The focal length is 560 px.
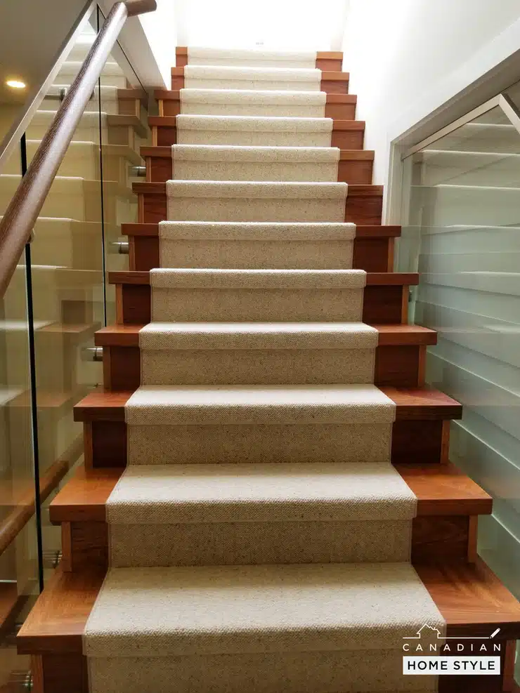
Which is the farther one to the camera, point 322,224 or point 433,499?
point 322,224

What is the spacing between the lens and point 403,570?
1479mm

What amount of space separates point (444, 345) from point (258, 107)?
1892 millimetres

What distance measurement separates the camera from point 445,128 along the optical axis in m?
2.07

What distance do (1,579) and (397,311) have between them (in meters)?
1.60

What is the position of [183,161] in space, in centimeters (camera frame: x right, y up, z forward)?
(-38, 92, 276)

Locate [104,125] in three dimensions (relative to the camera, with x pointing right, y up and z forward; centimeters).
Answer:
(-65, 93, 233)

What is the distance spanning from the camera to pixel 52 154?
136cm

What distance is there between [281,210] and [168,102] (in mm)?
1211

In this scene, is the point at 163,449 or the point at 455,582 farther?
the point at 163,449

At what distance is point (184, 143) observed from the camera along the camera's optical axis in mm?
3012

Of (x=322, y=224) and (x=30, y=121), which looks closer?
(x=30, y=121)

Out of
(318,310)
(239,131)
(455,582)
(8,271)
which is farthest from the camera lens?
(239,131)

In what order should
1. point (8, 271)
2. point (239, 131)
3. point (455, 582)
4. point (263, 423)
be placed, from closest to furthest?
1. point (8, 271)
2. point (455, 582)
3. point (263, 423)
4. point (239, 131)

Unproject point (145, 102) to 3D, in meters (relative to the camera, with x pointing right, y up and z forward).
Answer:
(-0.67, 1.42, 3.23)

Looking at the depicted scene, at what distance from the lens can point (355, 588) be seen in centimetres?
140

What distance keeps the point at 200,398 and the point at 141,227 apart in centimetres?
92

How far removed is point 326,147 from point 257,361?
1507 millimetres

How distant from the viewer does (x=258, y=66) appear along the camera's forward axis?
3633 mm

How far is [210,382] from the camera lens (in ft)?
6.27

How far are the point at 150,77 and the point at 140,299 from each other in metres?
1.60

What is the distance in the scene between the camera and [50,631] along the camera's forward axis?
1219mm

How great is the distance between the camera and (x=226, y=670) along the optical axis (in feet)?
4.22
